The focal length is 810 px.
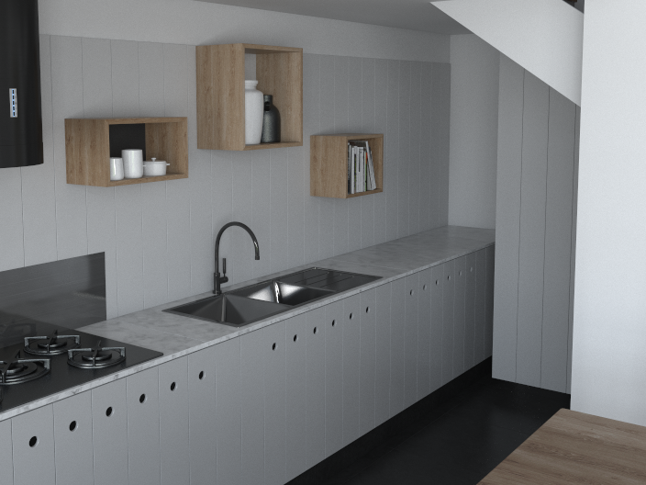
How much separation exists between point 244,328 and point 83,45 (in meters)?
1.33

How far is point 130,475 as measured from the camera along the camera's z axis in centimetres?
291

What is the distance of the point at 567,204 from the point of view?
471 centimetres

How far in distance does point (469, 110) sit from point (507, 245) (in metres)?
1.35

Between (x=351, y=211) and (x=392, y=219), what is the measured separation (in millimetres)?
506

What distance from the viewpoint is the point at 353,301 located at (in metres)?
4.03

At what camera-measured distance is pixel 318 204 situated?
470 centimetres

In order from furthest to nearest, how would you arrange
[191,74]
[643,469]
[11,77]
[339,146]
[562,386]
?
[562,386], [339,146], [191,74], [11,77], [643,469]

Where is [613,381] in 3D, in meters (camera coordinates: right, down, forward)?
(1.21, 0.58, 3.49)

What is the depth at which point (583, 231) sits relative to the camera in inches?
137

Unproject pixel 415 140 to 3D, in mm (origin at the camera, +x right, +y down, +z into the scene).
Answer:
(632, -706, 5580)

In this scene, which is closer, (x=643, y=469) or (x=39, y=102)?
(x=643, y=469)

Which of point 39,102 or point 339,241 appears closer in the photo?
point 39,102

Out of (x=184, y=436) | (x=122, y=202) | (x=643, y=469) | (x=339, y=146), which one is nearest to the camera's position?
(x=643, y=469)

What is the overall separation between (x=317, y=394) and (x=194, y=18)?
1.85 m

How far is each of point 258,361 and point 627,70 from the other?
191cm

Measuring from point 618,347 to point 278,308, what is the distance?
146 centimetres

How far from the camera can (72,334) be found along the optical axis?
3090 mm

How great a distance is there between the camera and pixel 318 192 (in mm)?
4581

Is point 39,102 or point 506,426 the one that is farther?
point 506,426

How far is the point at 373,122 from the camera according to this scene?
5.11m

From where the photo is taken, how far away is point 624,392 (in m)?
3.47

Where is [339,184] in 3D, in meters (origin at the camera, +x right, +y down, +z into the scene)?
(0.09, -0.32, 4.50)
